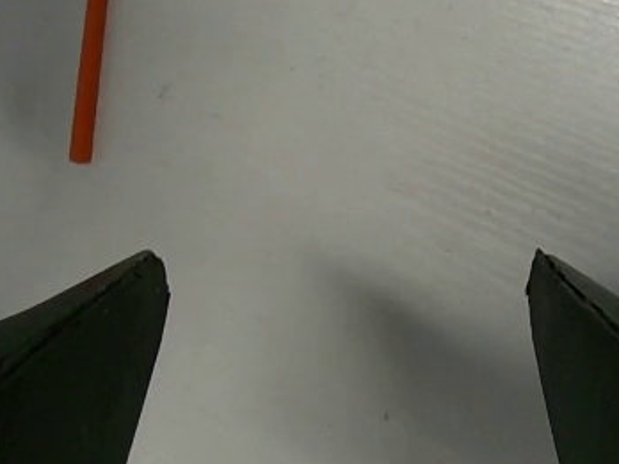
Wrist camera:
The surface at 566,461 and the surface at 504,59: which of them is farther from the lens? The surface at 504,59.
The surface at 91,424 and the surface at 442,64: which of them is farther from the lens? The surface at 442,64.
The surface at 79,402 and the surface at 459,406: which of them is farther from the lens? The surface at 459,406.
Find the depth of the surface at 466,137. 211 millimetres.
How far is the surface at 504,59 to the surface at 459,406? 111 millimetres.
